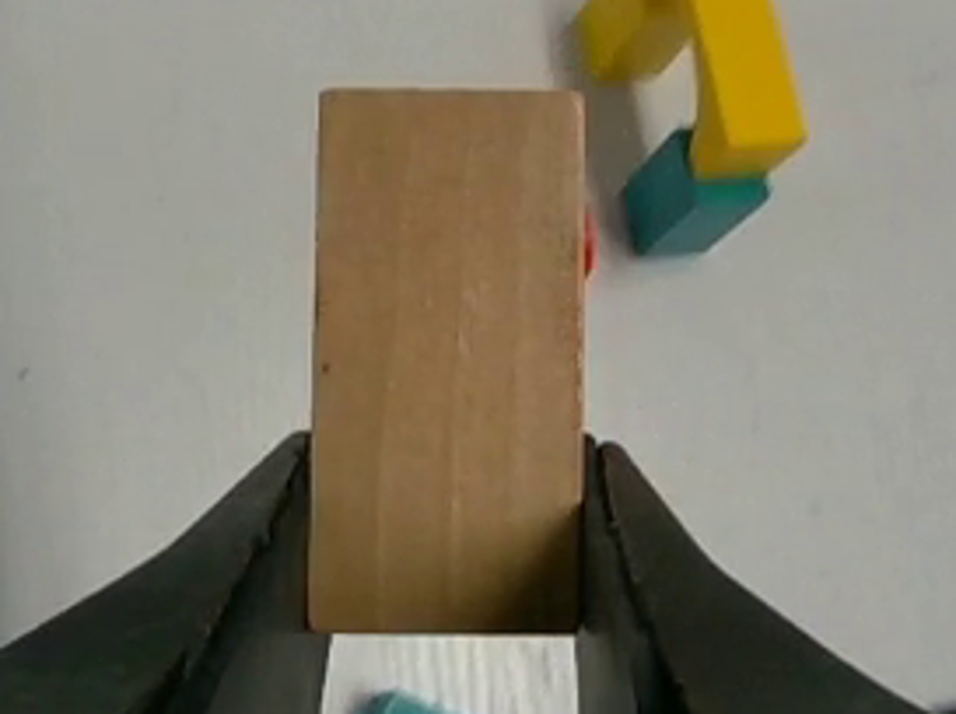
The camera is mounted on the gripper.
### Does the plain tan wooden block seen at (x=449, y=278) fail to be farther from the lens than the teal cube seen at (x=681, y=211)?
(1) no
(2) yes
(2) yes

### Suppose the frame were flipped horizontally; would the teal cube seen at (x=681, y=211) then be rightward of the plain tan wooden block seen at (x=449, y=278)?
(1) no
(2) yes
(1) no

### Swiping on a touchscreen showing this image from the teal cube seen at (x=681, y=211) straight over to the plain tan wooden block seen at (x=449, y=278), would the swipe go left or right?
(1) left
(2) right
(1) left

